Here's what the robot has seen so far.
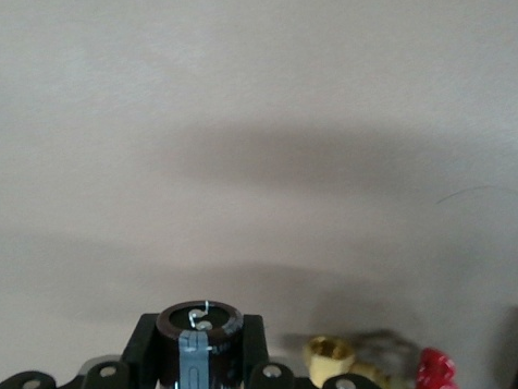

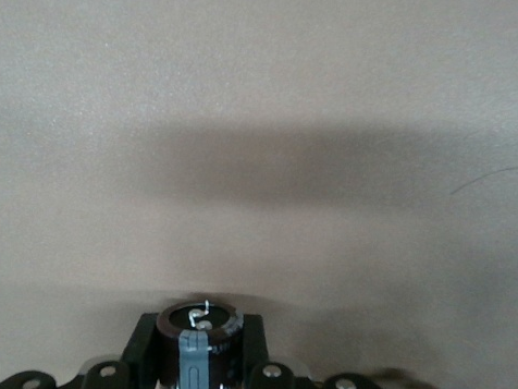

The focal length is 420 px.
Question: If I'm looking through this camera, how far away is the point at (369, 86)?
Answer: 162 millimetres

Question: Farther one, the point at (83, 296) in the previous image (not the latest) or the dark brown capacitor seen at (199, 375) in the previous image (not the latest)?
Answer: The point at (83, 296) in the previous image (not the latest)

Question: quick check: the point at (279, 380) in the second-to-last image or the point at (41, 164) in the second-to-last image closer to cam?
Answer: The point at (279, 380) in the second-to-last image

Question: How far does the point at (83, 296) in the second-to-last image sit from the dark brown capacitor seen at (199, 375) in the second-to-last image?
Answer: 136 millimetres

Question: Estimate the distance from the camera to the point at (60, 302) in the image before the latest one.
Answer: 239 millimetres

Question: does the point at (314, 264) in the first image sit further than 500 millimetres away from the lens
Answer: No

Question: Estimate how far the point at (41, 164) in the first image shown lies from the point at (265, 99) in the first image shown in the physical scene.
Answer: 128 millimetres

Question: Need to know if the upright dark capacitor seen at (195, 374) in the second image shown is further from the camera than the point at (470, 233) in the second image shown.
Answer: No

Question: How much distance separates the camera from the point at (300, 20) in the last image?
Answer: 157 millimetres

